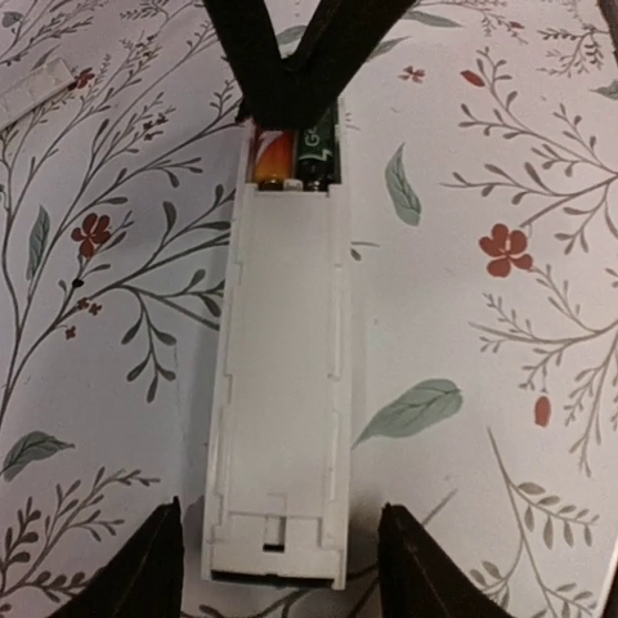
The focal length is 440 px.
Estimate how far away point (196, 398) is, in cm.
11.2
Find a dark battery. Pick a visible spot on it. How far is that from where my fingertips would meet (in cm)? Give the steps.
Where the fingertips would meet: pixel (281, 525), depth ≈ 9.4 cm
Dark battery: pixel (316, 142), depth ≈ 11.2 cm
Forward = object depth − fingertip depth = 11.2 − 9.4 = 1.8 cm
Right of the fingertips ≈ 0.9 cm
Down from the fingertips ≈ -9.5 cm
Distance = √(forward² + right² + down²) = √(1.8² + 0.9² + (-9.5)²) = 9.7 cm
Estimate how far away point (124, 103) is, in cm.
15.6
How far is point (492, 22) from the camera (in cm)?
16.4
